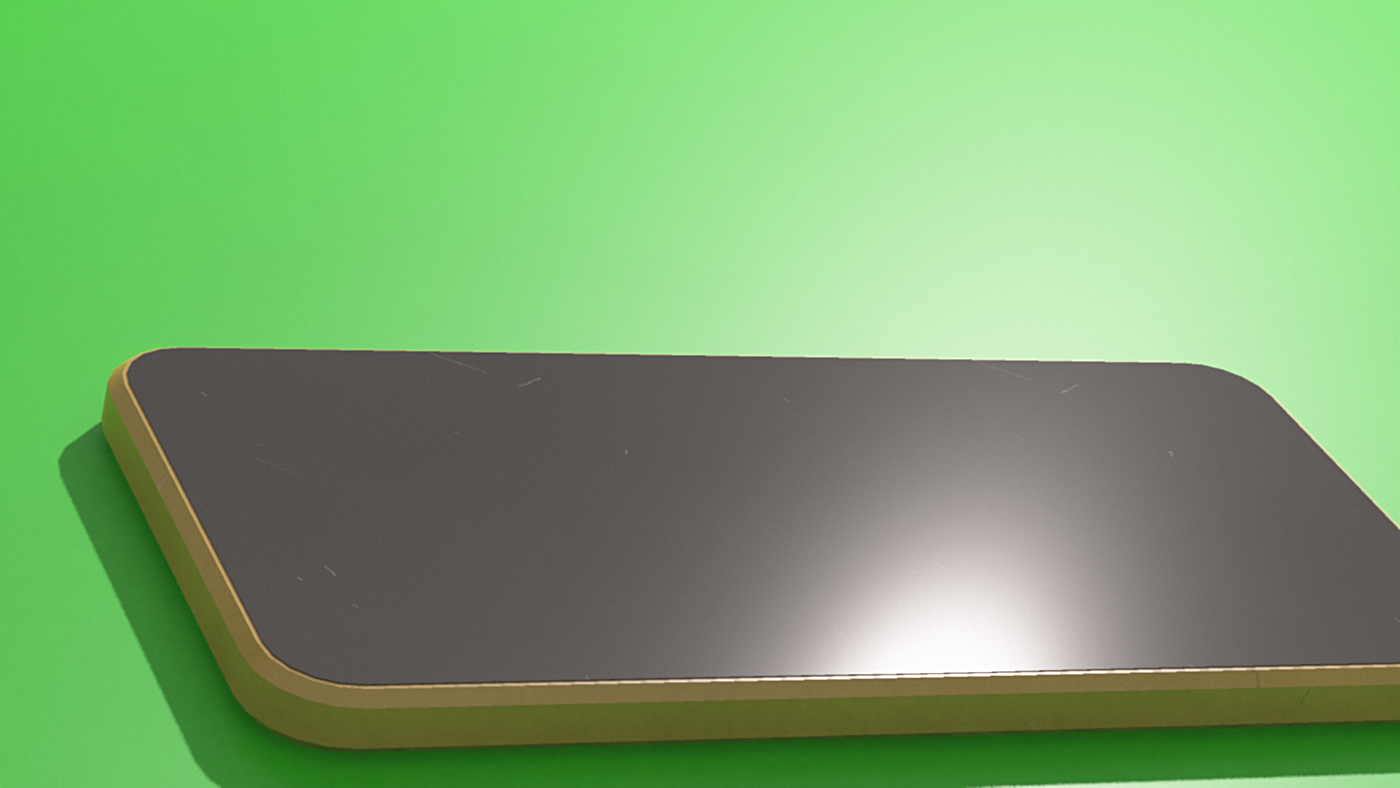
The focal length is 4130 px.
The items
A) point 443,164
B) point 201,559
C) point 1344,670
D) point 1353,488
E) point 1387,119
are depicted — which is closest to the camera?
point 201,559

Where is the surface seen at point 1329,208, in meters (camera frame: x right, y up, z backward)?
(0.096, 0.028, -0.627)

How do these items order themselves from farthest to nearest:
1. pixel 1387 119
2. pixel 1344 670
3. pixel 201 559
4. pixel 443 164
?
pixel 1387 119 → pixel 443 164 → pixel 1344 670 → pixel 201 559

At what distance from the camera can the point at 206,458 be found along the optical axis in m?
0.47

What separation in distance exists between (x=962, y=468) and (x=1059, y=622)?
3.5 centimetres

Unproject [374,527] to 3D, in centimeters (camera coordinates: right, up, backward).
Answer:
(-3.6, -1.5, -46.0)

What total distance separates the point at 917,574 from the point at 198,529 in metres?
0.08

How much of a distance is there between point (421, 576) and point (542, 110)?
0.509 ft

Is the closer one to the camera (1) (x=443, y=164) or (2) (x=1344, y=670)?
(2) (x=1344, y=670)

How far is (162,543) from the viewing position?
0.46 meters

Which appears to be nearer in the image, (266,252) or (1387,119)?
(266,252)

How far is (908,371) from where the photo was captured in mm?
525

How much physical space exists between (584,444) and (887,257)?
99 millimetres

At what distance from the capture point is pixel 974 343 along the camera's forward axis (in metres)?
0.56

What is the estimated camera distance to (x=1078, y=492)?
50.5cm

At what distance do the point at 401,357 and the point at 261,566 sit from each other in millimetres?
57

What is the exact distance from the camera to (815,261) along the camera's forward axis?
22.40 inches

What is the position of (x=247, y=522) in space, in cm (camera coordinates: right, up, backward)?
(-5.0, -1.4, -45.4)

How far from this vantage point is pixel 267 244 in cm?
53.6

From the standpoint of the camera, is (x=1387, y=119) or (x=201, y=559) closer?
(x=201, y=559)

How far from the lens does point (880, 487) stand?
495 mm

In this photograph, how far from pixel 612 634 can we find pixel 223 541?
44mm

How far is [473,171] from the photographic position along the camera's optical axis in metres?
0.57
